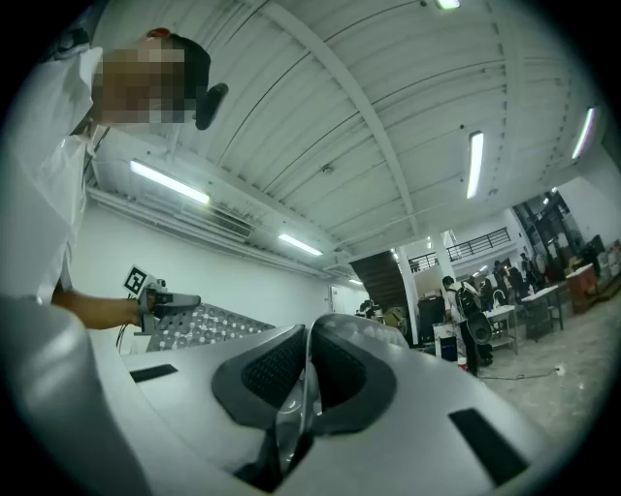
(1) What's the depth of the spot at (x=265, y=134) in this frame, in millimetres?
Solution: Maybe 1320 mm.
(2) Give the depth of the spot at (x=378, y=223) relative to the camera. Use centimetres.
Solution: It's roughly 290.2 cm from the lens.
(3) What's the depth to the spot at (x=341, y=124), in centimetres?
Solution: Looks like 124.7 cm.
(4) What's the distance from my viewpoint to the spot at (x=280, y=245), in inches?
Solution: 140.4 in from the camera.
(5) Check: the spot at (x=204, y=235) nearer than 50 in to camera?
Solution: no
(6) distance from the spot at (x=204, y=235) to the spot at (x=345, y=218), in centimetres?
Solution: ~264.0 cm
